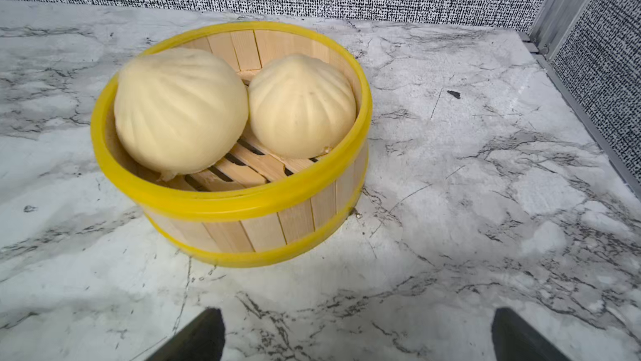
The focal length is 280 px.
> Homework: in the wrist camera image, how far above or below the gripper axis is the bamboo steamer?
up: 0.010 metres
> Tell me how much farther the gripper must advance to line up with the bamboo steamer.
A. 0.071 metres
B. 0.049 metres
B
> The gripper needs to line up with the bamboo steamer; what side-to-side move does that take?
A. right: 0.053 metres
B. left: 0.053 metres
B
